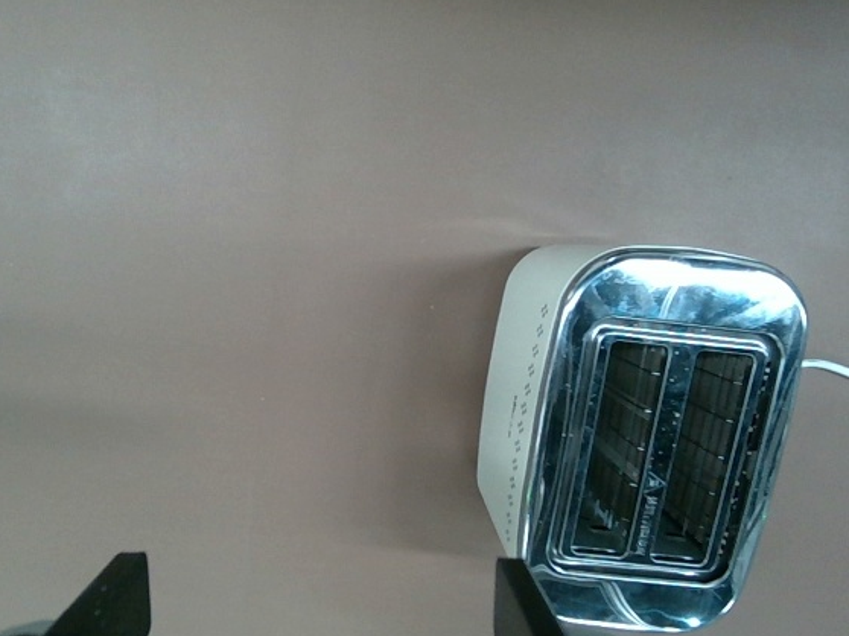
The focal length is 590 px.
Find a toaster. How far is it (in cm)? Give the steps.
Pixel: (647, 361)
Edges: (599, 625), (666, 249)
Size in pixels = √((666 − 599)² + (625 − 249)²) = 382 px
True size ≈ 24.0 cm
Distance = focal length × true size / size in pixels = 590 × 24.0 / 382 = 37.1 cm
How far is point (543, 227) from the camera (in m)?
0.51
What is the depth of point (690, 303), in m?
0.34
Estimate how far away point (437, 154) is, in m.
0.50
